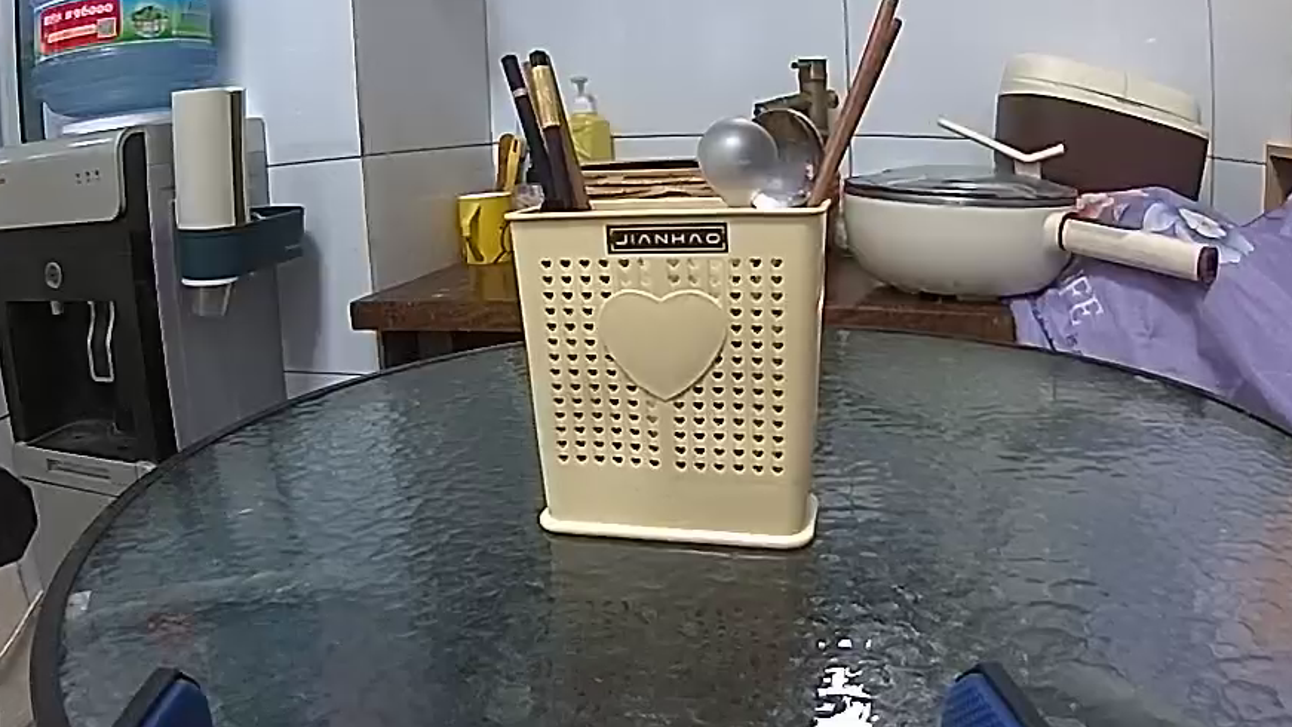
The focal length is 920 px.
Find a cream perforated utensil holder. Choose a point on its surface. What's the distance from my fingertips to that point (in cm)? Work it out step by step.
Where the fingertips would meet: pixel (581, 664), depth ≈ 12.9 cm
Cream perforated utensil holder: pixel (668, 316), depth ≈ 40.2 cm
Forward = object depth - fingertip depth = 40.2 - 12.9 = 27.3 cm
Right of the fingertips ≈ 4.1 cm
Down from the fingertips ≈ -7.9 cm
Straight-line distance = sqrt(forward^2 + right^2 + down^2) = sqrt(27.3^2 + 4.1^2 + (-7.9)^2) = 28.7 cm
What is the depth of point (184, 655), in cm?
35.4
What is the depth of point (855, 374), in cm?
70.5
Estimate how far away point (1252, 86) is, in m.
1.06
